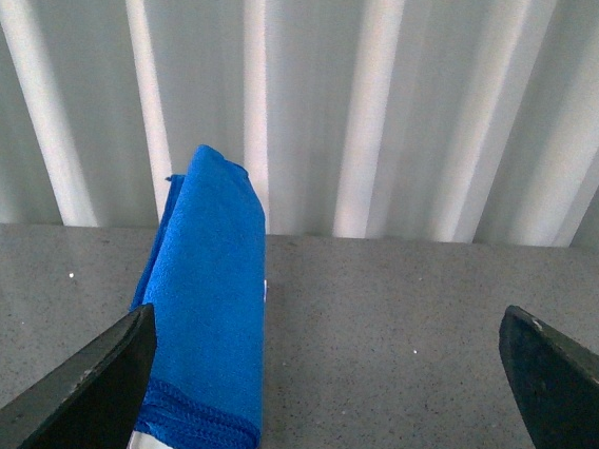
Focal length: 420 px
The distance from the camera to the towel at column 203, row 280 is 12.6 inches.
For alignment with the towel, the direction of travel is left.
